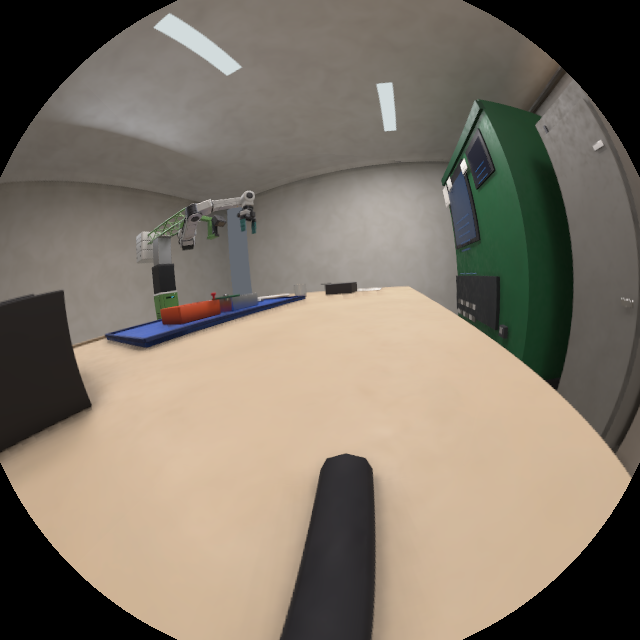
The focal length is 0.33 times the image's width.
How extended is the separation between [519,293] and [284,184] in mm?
4425

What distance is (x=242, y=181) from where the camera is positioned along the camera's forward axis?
331.7cm

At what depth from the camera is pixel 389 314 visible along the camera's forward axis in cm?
50.6

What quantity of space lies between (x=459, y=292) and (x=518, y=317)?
1401 mm

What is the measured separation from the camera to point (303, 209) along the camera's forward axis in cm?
378.2

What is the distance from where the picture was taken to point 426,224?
3111 mm

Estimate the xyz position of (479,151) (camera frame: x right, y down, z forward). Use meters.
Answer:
(1.300, -1.374, 0.964)

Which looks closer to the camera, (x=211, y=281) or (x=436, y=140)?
(x=436, y=140)

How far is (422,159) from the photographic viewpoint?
2747 mm

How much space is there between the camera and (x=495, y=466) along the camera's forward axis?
62mm

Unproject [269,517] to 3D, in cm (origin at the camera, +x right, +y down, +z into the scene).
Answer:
(-2.2, 8.6, 6.1)

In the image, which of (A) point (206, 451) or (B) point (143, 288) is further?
(B) point (143, 288)

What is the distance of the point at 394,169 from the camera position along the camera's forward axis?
119.84 inches

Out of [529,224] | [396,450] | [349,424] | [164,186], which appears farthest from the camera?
[164,186]

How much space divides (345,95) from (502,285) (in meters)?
2.55

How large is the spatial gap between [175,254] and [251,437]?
4.45 metres

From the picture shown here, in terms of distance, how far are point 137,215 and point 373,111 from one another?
13.128 ft

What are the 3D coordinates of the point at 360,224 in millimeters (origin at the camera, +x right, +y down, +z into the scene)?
(732, -1727, 3503)

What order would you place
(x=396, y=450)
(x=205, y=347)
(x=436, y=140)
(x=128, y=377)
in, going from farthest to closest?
1. (x=436, y=140)
2. (x=205, y=347)
3. (x=128, y=377)
4. (x=396, y=450)

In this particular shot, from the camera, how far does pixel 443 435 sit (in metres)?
0.10

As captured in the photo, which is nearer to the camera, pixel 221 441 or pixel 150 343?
pixel 221 441

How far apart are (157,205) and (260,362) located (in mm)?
4463

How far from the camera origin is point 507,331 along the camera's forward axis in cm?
115.9
